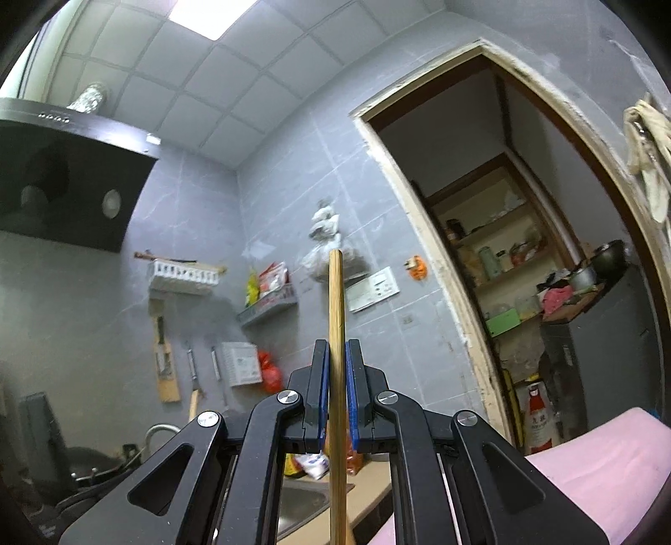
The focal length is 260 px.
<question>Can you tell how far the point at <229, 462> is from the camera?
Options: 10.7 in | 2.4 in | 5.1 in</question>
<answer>2.4 in</answer>
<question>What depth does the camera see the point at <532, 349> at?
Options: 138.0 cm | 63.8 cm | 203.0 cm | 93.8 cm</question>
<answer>138.0 cm</answer>
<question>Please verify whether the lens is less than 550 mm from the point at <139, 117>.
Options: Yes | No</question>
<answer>No</answer>
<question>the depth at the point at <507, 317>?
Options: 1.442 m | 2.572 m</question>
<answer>1.442 m</answer>
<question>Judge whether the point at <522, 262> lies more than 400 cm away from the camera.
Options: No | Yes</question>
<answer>No</answer>
